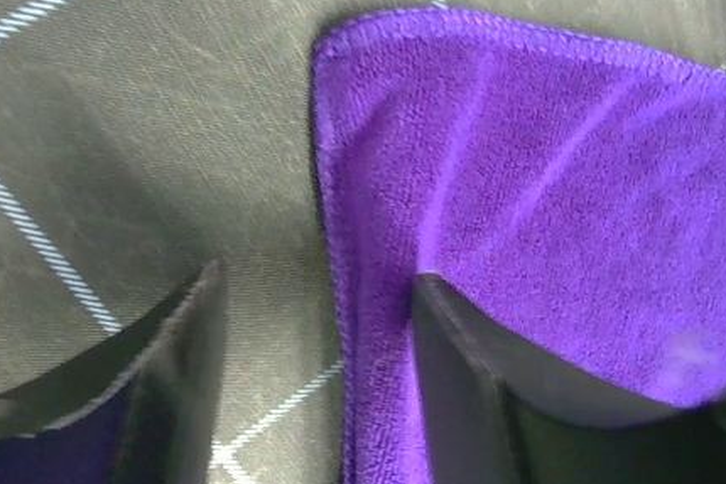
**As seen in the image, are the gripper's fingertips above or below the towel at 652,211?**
below

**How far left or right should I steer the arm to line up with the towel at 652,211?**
99 millimetres right

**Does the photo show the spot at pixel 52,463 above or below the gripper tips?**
below

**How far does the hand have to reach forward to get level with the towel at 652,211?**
about 41 millimetres

